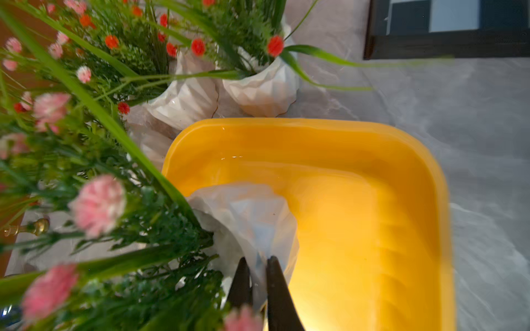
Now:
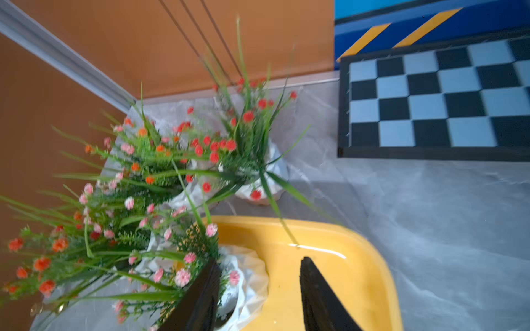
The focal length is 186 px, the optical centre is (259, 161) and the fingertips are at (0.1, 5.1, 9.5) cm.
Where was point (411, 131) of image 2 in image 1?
[476, 7]
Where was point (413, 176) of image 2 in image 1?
[458, 80]
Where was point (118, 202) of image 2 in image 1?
[67, 73]
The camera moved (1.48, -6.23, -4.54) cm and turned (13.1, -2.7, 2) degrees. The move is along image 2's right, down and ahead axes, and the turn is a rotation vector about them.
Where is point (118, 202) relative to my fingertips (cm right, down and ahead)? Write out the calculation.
In image 1: (67, 73)
Lens distortion: small, but non-square pixels can throw off triangulation
Depth ~ 19.8 cm
Right of the camera ~ -15.0 cm
Down from the camera ~ 4.0 cm
Offset = (right, down, depth) - fingertips = (-15.0, 4.0, 19.8) - (0.1, 5.1, 9.5) = (-15.1, -1.1, 10.3) cm
Between the fingers? no
